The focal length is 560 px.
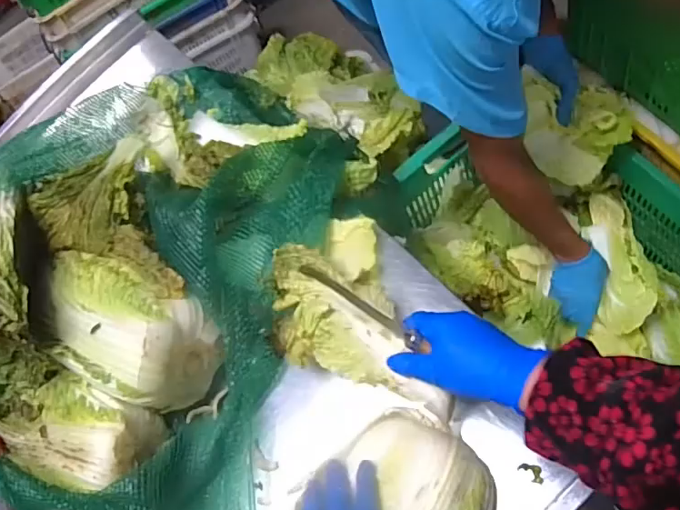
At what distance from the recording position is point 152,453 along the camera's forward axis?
1.814ft

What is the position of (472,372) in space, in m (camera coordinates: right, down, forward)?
(0.102, 0.091, 0.417)

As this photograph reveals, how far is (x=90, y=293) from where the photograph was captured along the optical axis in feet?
1.878

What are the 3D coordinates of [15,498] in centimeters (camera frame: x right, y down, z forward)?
(-33.3, 23.2, 44.9)

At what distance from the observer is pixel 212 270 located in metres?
0.588

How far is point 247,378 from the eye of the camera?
579 mm

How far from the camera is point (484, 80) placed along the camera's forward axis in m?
0.554

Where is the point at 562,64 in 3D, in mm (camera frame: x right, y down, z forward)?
(343, -307, 799)

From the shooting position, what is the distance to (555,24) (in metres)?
0.793

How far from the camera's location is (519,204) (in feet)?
2.406

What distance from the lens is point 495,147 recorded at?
670 millimetres

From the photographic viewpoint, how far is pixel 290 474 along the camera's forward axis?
569mm
